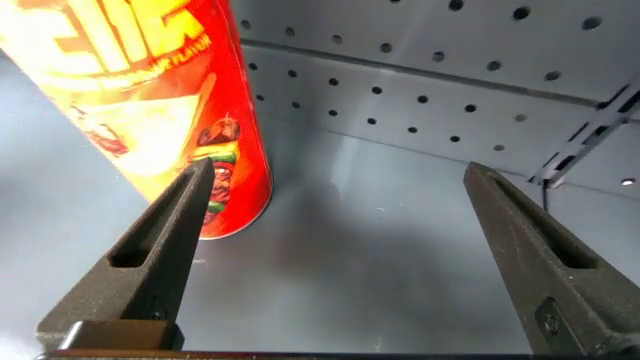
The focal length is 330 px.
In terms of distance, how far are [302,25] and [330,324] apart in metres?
0.153

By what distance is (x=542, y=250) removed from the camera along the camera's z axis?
80 mm

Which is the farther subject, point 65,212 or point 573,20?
point 65,212

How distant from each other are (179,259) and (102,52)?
6.5 cm

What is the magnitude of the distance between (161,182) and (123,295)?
91mm

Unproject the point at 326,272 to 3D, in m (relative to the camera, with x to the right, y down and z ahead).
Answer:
(0.004, 0.052, 0.183)

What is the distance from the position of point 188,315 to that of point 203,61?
0.433 feet

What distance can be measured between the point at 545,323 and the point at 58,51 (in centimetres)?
14.8

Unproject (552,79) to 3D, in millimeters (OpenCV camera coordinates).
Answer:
(104, -44, 144)

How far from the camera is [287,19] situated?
163mm

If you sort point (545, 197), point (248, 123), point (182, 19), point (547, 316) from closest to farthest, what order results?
point (547, 316) < point (182, 19) < point (248, 123) < point (545, 197)

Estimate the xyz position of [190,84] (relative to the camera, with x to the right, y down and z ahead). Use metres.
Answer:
(-0.046, -0.034, 0.117)

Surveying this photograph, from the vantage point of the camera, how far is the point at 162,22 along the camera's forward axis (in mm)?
96

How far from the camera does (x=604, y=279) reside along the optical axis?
2.81 inches

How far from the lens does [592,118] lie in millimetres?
153

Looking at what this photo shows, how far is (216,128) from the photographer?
138mm

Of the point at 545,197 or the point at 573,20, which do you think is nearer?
the point at 573,20

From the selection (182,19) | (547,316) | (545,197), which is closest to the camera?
(547,316)

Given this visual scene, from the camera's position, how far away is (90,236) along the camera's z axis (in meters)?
0.210

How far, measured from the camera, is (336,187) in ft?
0.695

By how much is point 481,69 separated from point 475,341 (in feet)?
0.431

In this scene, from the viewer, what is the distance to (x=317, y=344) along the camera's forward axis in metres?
0.162

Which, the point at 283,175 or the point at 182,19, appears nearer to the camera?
the point at 182,19
